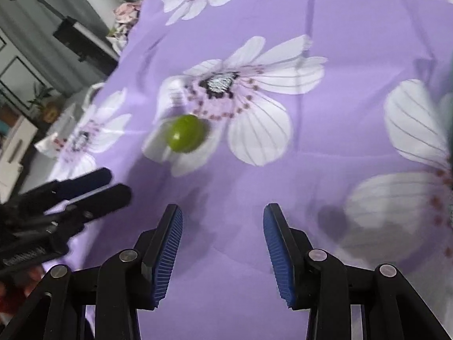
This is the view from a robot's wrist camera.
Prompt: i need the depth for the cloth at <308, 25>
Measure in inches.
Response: ~11.8 inches

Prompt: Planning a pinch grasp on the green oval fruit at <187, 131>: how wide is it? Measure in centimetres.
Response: ~4.3 centimetres

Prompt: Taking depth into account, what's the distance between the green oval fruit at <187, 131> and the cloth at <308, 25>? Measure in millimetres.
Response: ~228 millimetres

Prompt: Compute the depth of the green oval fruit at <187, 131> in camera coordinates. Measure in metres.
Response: ~0.245 metres

